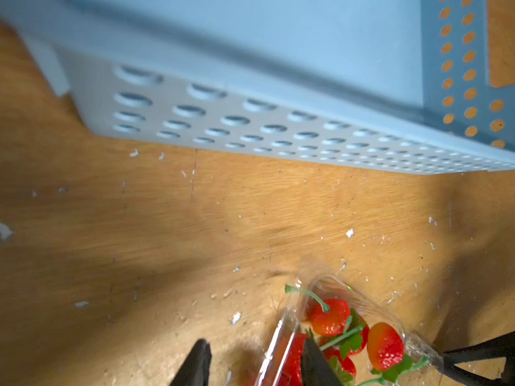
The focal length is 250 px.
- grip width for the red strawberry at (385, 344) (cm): 2.5
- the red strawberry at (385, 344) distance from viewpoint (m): 0.173
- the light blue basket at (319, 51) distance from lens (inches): 6.6
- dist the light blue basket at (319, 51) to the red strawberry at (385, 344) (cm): 19.3
